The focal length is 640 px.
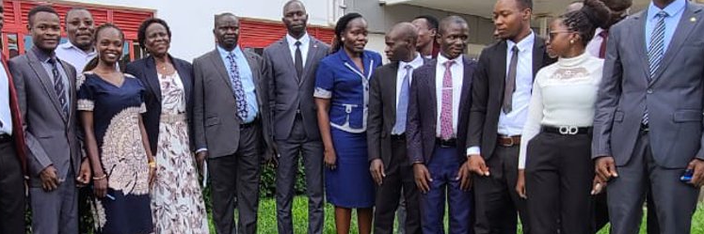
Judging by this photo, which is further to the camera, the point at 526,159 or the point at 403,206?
the point at 403,206

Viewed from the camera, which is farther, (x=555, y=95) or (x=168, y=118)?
(x=168, y=118)

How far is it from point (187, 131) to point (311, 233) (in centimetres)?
131

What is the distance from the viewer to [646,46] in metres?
3.32

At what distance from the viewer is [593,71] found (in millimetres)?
3555

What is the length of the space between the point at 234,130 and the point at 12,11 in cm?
462

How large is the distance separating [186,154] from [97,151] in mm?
702

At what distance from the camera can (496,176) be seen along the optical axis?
3.96 meters

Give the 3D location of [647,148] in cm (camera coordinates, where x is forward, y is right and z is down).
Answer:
(331, 139, 15)

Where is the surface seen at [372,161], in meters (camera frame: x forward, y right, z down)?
(4.51, 0.12, 0.31)

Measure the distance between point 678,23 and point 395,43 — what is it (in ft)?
5.64

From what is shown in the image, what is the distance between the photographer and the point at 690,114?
3.20m

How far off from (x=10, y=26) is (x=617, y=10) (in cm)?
661

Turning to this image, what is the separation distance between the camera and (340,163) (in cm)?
470

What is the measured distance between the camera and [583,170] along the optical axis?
3578 millimetres

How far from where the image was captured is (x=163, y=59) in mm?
4356

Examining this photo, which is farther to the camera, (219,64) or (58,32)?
(219,64)

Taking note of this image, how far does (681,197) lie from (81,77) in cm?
338

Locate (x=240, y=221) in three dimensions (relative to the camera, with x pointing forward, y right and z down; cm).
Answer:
(475, -85, 79)

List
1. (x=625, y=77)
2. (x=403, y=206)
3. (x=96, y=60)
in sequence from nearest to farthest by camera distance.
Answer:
(x=625, y=77) → (x=96, y=60) → (x=403, y=206)

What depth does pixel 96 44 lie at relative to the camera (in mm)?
4066

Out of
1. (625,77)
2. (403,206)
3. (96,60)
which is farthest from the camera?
(403,206)

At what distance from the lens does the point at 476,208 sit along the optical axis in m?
4.11
